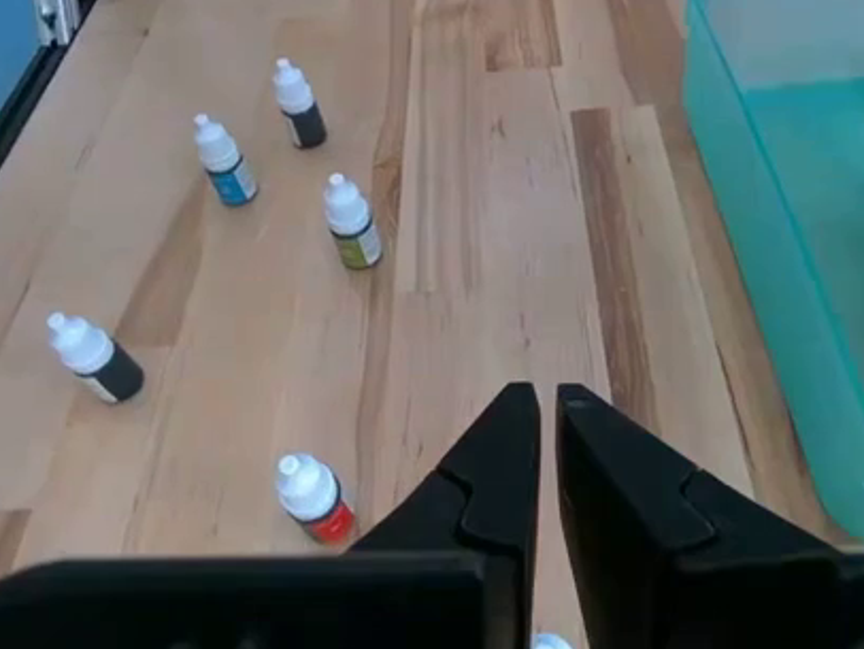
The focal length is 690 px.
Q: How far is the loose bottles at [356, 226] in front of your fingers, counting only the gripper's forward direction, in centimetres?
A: 19cm
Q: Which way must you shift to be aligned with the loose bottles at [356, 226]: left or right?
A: Left
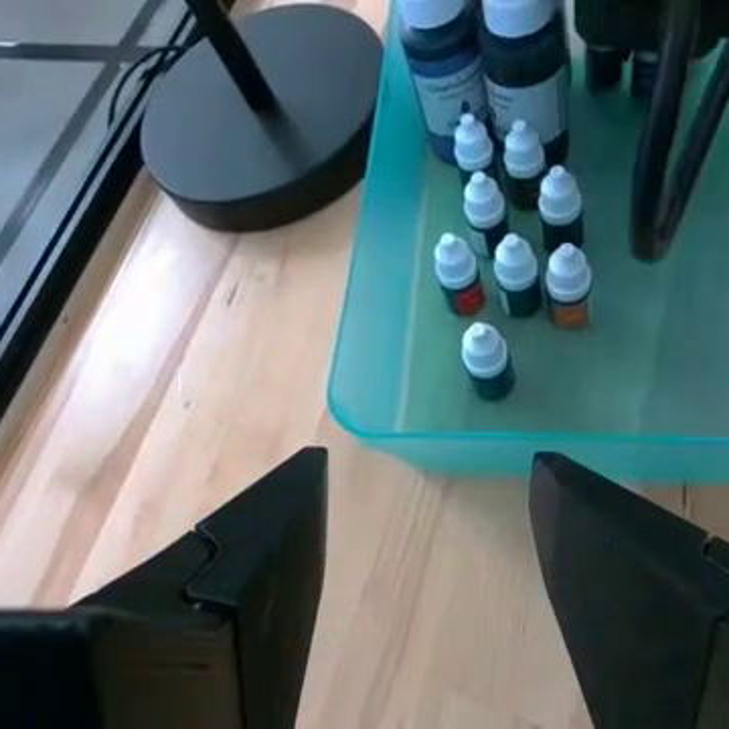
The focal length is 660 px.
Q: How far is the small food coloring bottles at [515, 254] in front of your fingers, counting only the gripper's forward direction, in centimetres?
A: 17cm
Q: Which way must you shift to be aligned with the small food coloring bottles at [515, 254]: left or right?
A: Right
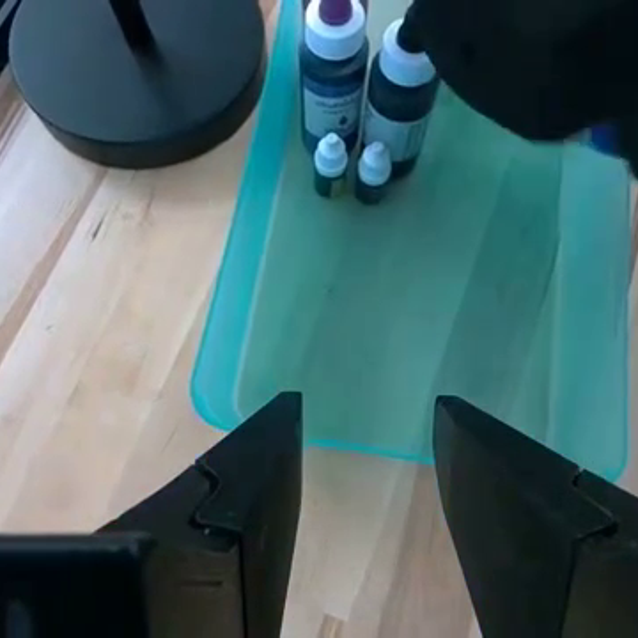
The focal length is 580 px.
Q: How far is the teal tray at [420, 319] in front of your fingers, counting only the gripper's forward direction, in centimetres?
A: 21cm
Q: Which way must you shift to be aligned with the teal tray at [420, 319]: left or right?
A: Right
